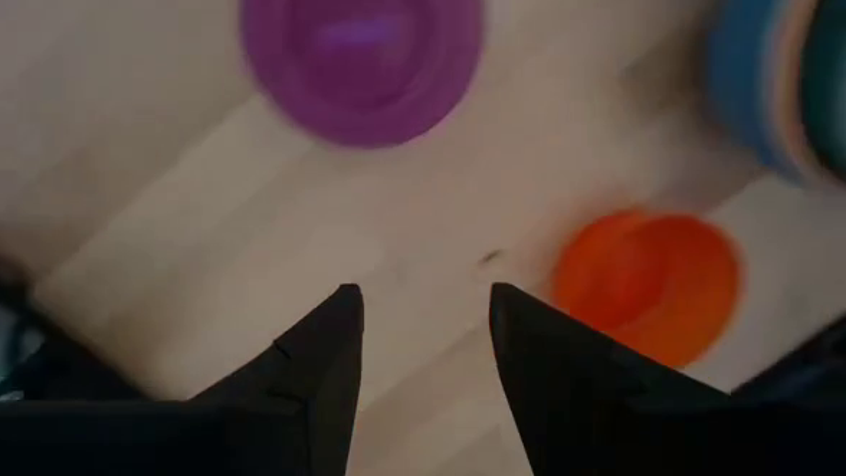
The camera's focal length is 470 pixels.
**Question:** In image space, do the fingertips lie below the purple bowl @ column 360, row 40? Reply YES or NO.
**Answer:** YES

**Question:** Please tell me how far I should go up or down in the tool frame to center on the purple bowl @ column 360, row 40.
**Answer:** Up by 2.5 inches

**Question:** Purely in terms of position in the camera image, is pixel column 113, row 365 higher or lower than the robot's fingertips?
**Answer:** Lower

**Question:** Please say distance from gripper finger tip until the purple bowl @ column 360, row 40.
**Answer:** 7.9 inches

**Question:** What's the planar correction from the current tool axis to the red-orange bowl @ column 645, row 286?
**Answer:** Right by 7.0 inches, down by 4.1 inches

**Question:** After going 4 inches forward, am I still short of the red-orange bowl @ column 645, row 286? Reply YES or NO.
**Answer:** YES

